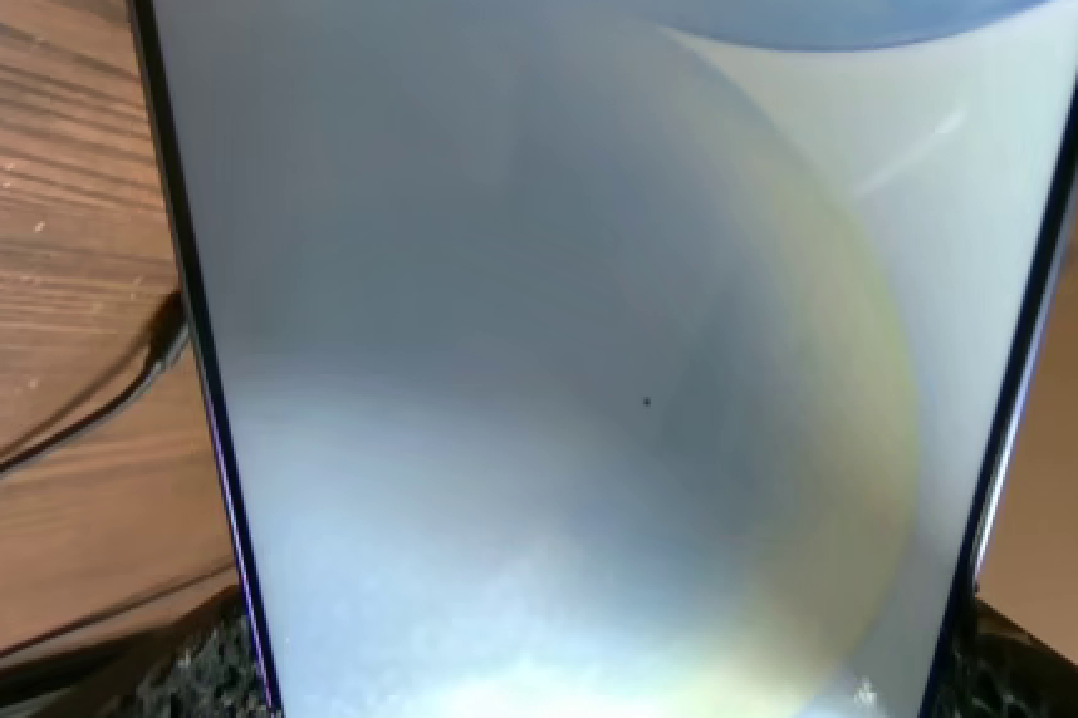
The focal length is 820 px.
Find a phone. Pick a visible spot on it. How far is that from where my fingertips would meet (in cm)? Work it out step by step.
Where the fingertips would meet: at (607, 633), depth ≈ 9.5 cm
Phone: at (621, 151), depth ≈ 6.6 cm
Forward = object depth - fingertip depth = 6.6 - 9.5 = -2.9 cm
Right of the fingertips ≈ 0.1 cm
Down from the fingertips ≈ -4.9 cm
Straight-line distance = sqrt(forward^2 + right^2 + down^2) = sqrt((-2.9)^2 + 0.1^2 + (-4.9)^2) = 5.7 cm
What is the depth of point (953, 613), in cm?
8.3
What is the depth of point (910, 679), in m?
0.086
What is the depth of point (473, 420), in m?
0.076
